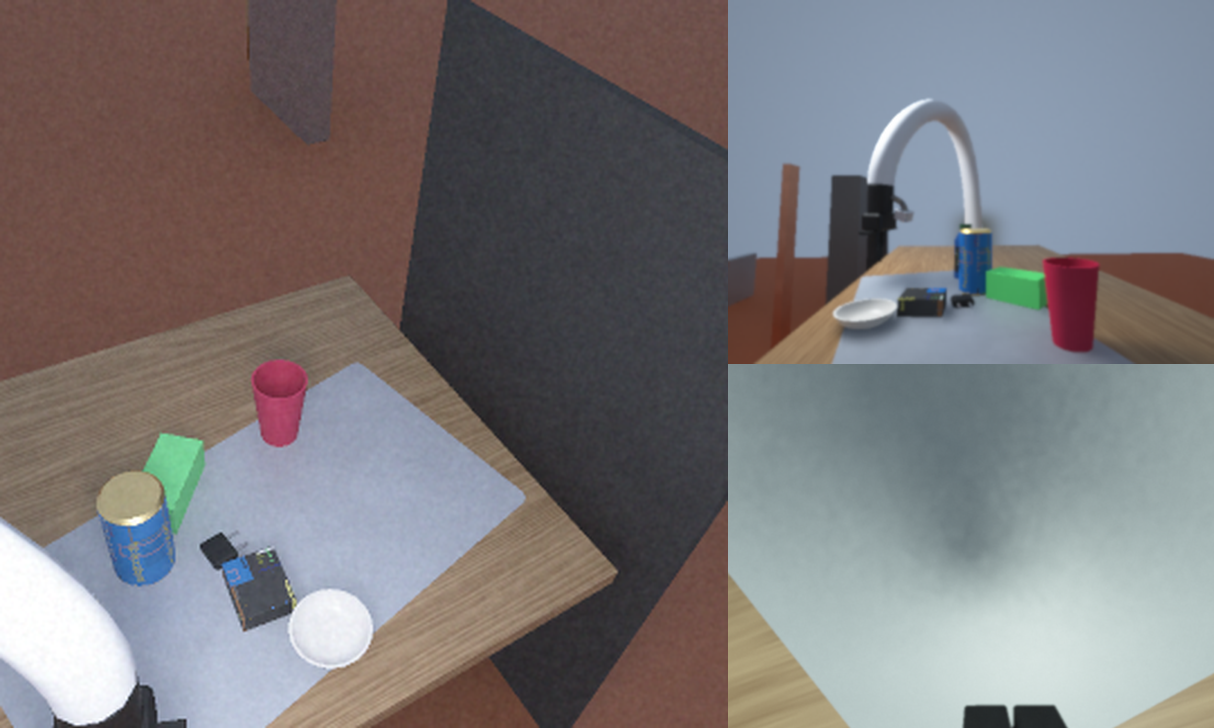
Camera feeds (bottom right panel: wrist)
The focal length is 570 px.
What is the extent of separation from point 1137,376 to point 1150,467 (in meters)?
0.02

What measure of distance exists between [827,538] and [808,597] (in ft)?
0.05

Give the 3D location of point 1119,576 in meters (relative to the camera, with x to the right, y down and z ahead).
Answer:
(0.036, 0.007, 0.140)

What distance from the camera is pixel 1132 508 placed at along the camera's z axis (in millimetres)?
136

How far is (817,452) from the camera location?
0.433 ft

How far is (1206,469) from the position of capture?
0.13 meters

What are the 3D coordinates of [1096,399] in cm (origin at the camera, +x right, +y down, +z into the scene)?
(2.8, -3.3, 13.0)

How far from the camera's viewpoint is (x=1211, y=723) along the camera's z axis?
149mm

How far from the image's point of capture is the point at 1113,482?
0.441 feet

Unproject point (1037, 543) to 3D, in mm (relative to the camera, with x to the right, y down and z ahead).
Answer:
(16, -1, 138)

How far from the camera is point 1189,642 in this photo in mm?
143

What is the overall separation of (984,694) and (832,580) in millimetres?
49

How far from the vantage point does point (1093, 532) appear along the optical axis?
137 mm

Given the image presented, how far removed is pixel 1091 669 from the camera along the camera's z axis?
145 millimetres

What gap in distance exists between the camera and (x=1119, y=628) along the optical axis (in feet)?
0.47
